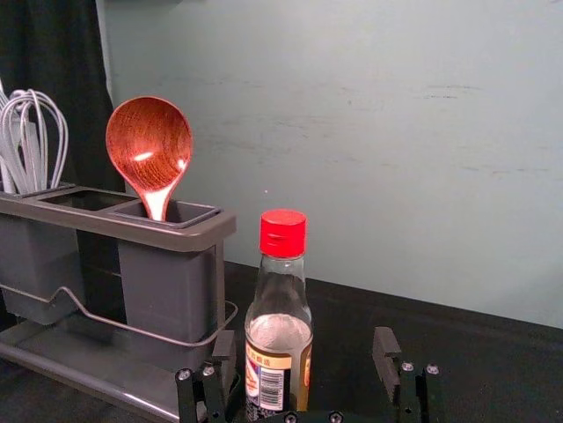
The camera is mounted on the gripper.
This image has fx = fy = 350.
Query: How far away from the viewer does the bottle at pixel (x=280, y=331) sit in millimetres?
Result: The depth is 222 mm.
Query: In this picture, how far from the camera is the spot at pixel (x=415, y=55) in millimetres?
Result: Close to 646 mm.
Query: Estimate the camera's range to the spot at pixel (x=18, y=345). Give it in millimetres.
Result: 329 mm or so.
